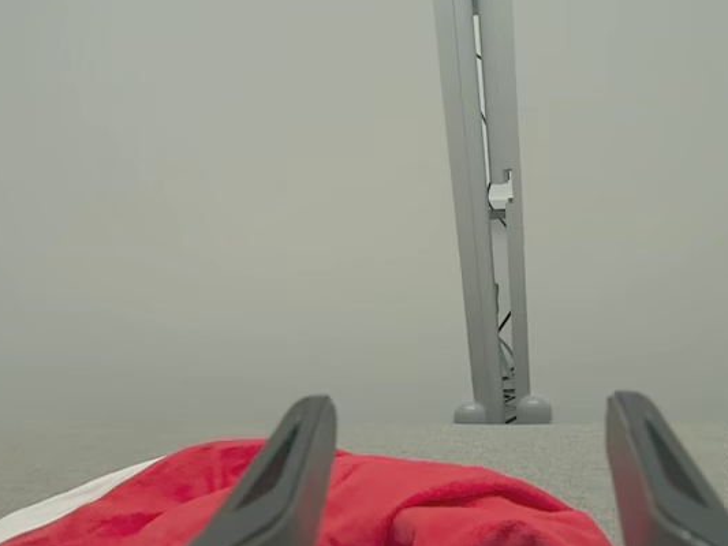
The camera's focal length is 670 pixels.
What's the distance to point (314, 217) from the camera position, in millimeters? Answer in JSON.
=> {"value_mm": 744}
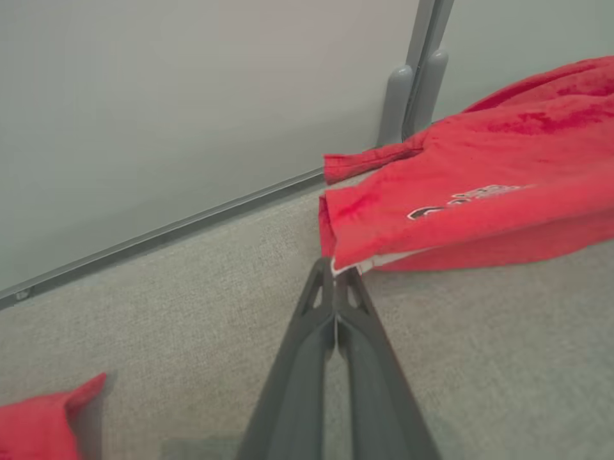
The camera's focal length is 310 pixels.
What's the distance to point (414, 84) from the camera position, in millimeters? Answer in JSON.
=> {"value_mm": 443}
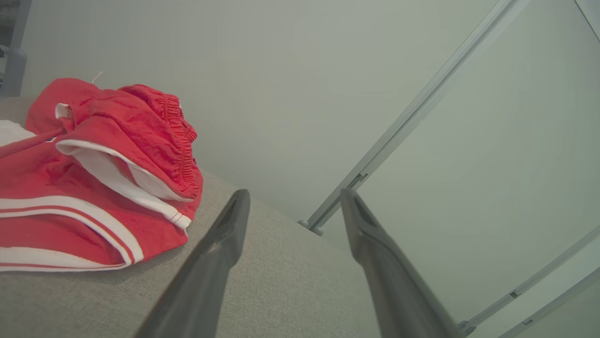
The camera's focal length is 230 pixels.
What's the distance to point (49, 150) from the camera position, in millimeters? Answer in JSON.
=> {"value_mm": 208}
